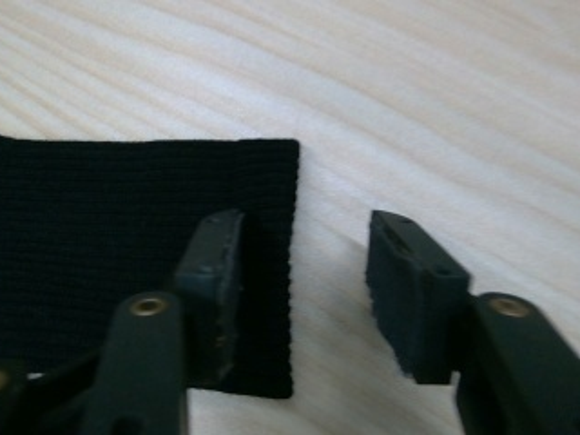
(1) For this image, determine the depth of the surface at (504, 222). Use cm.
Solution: 12.0
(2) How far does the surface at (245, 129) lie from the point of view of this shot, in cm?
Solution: 13.1
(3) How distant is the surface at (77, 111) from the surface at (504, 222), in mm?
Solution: 145
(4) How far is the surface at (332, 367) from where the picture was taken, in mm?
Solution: 109
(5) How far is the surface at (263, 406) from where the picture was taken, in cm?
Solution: 10.6
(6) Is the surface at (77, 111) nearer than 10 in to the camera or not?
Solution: Yes.
